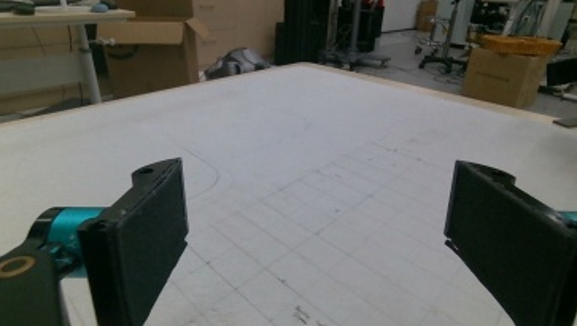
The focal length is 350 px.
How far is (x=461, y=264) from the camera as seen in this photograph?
0.18m

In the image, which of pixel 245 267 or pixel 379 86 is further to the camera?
pixel 379 86

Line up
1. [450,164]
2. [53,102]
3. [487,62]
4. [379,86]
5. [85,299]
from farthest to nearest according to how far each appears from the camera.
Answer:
[487,62] → [53,102] → [379,86] → [450,164] → [85,299]

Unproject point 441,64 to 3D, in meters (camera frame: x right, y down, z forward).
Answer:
(1.596, -1.031, 3.619)

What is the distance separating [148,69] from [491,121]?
2.16 m

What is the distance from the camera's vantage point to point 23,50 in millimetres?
1765

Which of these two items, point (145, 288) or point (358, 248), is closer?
point (145, 288)

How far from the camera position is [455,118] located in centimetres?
39.0

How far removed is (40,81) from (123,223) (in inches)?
77.42

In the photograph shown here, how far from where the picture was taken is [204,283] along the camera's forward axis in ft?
0.55

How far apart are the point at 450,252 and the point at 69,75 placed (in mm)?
1954

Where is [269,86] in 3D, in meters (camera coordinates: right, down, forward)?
(-0.026, -0.105, 0.476)

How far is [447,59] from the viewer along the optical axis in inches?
134.04

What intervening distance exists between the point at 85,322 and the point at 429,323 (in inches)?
5.90

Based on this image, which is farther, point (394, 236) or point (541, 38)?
point (541, 38)

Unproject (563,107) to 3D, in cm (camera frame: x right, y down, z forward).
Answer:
(198.4, -40.1, 249.8)

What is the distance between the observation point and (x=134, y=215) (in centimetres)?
7.1

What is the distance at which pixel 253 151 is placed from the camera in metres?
0.30

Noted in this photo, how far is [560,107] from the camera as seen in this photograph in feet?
8.19

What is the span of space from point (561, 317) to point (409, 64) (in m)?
3.90

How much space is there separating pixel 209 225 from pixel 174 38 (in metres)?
2.09

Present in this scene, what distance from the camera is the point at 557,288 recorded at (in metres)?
0.07

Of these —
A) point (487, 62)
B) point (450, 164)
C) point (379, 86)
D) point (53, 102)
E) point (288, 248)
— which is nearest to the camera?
point (288, 248)
